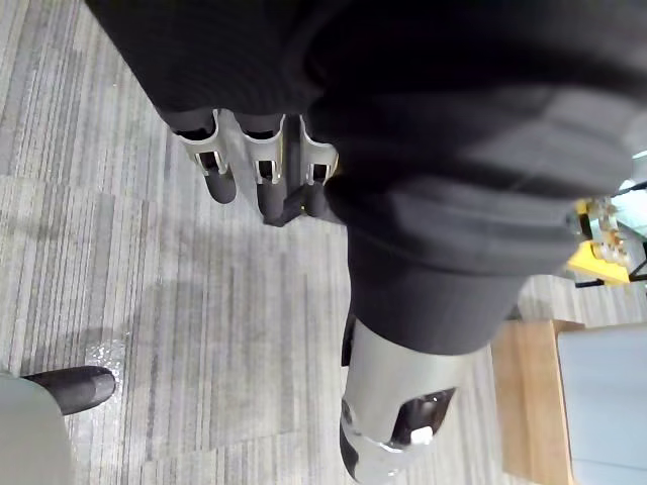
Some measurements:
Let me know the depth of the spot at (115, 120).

23.1 inches

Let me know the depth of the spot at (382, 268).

2.4 inches

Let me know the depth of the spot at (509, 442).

42.9 inches

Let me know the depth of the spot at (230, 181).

6.4 inches

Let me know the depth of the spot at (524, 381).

43.1 inches

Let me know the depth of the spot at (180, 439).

21.4 inches

